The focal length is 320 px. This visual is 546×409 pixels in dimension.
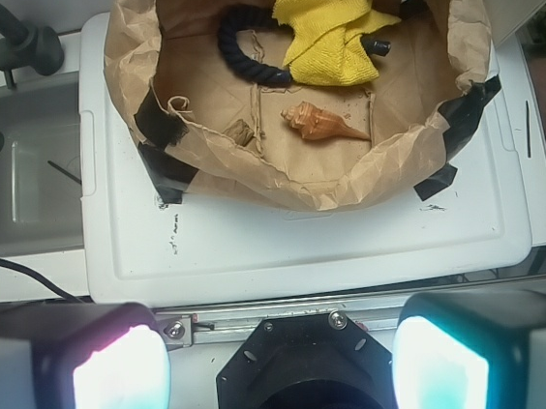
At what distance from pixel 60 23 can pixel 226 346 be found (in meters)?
0.368

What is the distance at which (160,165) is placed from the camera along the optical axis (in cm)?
21.7

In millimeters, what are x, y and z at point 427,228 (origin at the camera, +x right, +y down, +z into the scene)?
(134, 21, 275)

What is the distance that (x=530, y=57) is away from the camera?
0.303m

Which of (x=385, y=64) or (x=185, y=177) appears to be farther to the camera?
(x=385, y=64)

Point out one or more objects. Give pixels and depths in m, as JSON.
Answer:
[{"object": "shell", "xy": [322, 122], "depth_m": 0.266}, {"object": "white board", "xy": [314, 245], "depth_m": 0.279}, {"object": "sink basin", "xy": [32, 167], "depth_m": 0.369}]

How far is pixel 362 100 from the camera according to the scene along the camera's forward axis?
295 millimetres

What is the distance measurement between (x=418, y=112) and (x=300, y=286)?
18.8 cm

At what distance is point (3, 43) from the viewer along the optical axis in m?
0.287

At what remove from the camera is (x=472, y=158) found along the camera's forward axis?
28.0cm

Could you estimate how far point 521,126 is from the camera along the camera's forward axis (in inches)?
11.08

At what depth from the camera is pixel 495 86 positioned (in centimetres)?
18.1

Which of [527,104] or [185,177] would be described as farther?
[527,104]

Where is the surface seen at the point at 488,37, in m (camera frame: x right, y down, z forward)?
(0.136, -0.106, 0.191)

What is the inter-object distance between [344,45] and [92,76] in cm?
24.3

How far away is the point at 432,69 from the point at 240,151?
0.734 feet

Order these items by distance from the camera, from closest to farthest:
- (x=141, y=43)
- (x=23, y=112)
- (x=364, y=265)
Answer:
1. (x=141, y=43)
2. (x=364, y=265)
3. (x=23, y=112)

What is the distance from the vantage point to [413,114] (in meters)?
0.286
